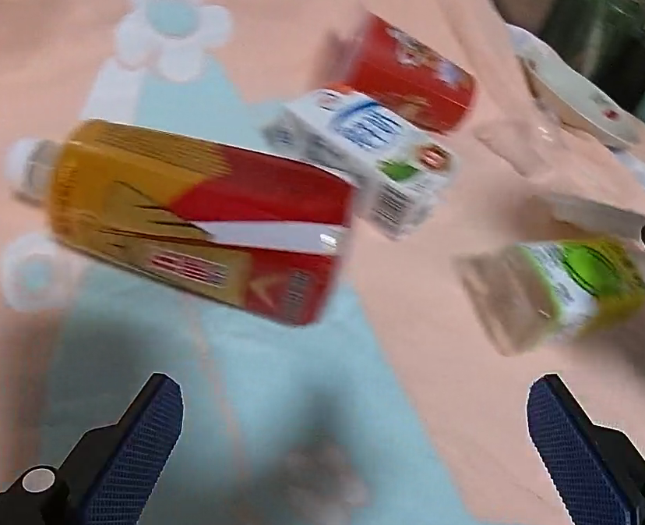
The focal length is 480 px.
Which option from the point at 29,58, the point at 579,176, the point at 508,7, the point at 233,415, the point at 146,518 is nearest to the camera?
the point at 146,518

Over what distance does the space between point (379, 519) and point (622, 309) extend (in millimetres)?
194

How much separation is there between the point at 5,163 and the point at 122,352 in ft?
0.521

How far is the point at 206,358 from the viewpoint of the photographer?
216 millimetres

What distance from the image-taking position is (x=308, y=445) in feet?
0.658

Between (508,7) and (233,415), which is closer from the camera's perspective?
(233,415)

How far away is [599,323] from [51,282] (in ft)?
1.038

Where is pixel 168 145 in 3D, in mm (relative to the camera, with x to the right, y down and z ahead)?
(-70, -52, 206)

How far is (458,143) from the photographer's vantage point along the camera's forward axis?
390 millimetres

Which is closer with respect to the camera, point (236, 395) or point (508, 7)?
point (236, 395)

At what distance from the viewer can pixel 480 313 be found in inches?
10.77

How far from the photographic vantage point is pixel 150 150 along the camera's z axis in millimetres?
201

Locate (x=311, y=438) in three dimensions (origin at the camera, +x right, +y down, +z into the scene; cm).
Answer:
(-0.5, 7.8, 20.3)

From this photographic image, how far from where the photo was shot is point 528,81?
0.486 m

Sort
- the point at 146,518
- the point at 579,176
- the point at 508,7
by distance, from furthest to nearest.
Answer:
1. the point at 508,7
2. the point at 579,176
3. the point at 146,518

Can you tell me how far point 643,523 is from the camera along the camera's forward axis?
0.060 meters

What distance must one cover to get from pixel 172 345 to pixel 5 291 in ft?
0.311

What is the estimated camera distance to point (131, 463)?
0.085m

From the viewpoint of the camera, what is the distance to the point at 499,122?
0.421m

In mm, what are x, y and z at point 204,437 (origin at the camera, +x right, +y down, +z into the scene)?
(-51, 74, 192)

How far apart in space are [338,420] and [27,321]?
0.156 m

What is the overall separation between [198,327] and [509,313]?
0.555 ft

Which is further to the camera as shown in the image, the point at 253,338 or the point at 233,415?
the point at 253,338
